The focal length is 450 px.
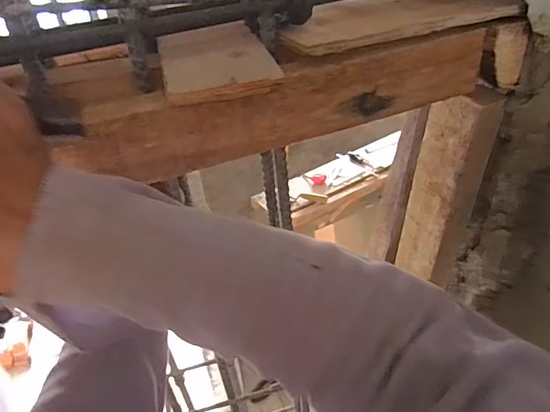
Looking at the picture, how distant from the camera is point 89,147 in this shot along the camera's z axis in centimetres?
29.4

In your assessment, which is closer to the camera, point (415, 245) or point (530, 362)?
point (530, 362)

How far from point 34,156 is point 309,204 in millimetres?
1944

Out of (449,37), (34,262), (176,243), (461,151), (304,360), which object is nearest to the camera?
(34,262)

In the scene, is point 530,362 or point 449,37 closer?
point 530,362

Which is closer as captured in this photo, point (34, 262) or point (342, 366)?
point (34, 262)

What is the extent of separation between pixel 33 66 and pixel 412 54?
272mm

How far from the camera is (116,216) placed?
0.189 m

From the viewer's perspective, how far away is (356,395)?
0.760 ft

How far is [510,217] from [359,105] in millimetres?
204

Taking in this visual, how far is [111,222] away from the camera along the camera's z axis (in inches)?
7.42

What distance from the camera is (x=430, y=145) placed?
1.456ft

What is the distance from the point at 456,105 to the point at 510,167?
79mm

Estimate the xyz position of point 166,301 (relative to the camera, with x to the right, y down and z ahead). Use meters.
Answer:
(-0.047, 0.042, 0.196)

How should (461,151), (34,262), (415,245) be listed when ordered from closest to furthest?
1. (34,262)
2. (461,151)
3. (415,245)

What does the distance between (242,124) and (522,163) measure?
0.848 feet

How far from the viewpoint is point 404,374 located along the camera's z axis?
0.741 feet

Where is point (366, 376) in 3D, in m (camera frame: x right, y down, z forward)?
(0.046, 0.087, 0.228)

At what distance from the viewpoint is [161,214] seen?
19.6 centimetres

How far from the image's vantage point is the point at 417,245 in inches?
19.91

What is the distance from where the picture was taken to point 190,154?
1.043ft

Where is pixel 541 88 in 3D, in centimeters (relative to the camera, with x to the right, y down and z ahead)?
(21.4, -9.4, 36.0)

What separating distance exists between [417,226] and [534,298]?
5.14 inches
